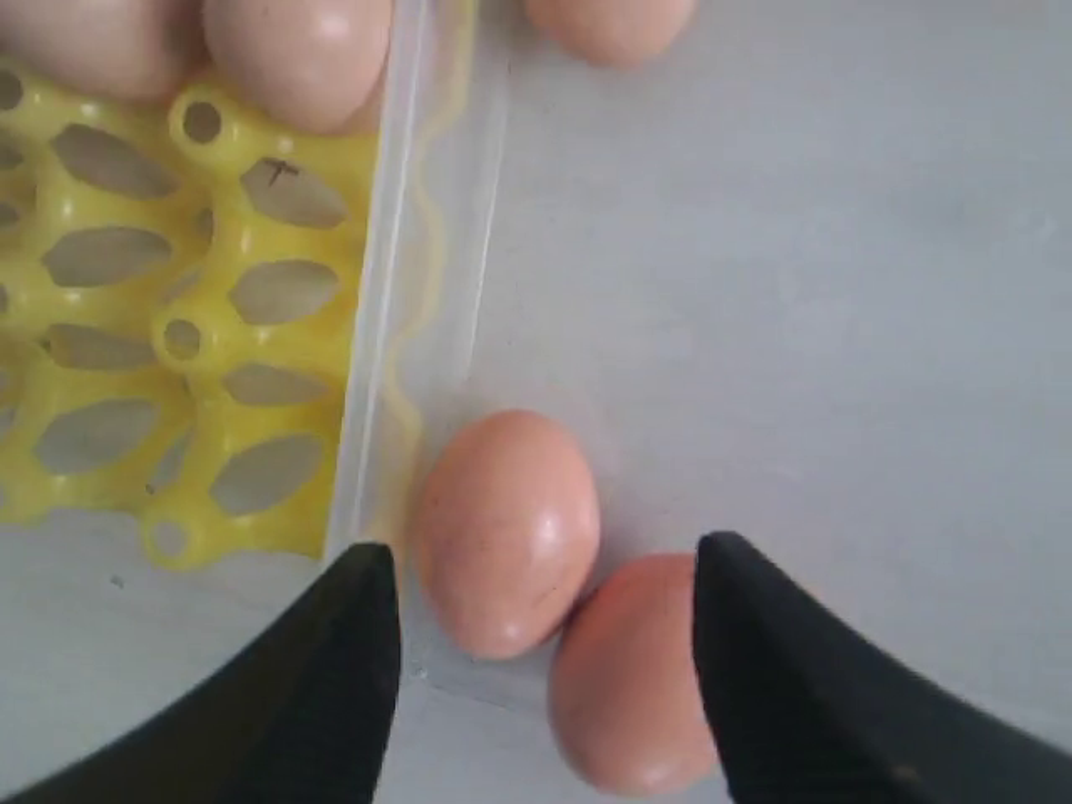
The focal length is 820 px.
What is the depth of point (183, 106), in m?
0.178
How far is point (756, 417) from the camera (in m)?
0.207
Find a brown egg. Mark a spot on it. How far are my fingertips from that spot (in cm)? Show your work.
Where the fingertips would meet: at (544, 599), depth ≈ 12.0 cm
Brown egg: at (505, 535), depth ≈ 17.9 cm
Ahead = object depth − fingertip depth = 17.9 − 12.0 = 5.9 cm
Right of the fingertips ≈ -0.8 cm
Down from the fingertips ≈ 0.3 cm
Straight-line distance = √(ahead² + right² + down²) = √(5.9² + (-0.8)² + 0.3²) = 6.0 cm
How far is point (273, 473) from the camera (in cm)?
22.9
